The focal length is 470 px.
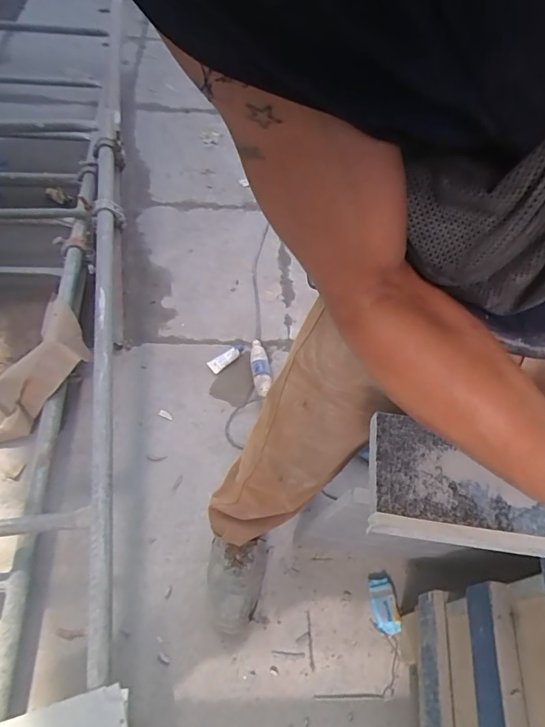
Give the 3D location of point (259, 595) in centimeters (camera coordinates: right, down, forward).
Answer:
(-2.8, 49.6, 98.0)

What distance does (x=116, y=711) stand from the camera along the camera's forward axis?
2.497 ft

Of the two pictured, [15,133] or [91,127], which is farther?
[15,133]

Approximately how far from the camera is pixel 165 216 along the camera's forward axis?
147.6cm

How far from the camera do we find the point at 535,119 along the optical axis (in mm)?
218

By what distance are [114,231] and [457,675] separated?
1176 millimetres

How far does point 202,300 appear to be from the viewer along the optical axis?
137.0 centimetres

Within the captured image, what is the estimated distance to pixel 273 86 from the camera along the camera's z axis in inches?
8.39

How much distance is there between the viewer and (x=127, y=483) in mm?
1084

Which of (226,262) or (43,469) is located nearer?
(43,469)

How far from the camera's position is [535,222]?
0.247 meters

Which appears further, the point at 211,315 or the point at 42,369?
the point at 211,315

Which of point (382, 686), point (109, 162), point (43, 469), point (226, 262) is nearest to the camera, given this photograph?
point (382, 686)

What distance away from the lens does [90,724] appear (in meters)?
0.757

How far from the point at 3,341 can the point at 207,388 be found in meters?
0.553

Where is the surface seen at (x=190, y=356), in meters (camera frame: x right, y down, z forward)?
(-0.224, -0.019, 1.283)

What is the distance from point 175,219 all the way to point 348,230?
1303 mm

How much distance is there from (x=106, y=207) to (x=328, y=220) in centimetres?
104.4

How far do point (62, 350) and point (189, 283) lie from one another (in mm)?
440

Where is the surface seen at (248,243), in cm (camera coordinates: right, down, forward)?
(-7.5, -37.8, 148.6)

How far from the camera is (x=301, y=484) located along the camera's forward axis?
2.214 ft

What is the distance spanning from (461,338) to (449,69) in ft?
0.533

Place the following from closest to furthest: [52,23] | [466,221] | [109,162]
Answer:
[466,221] → [109,162] → [52,23]
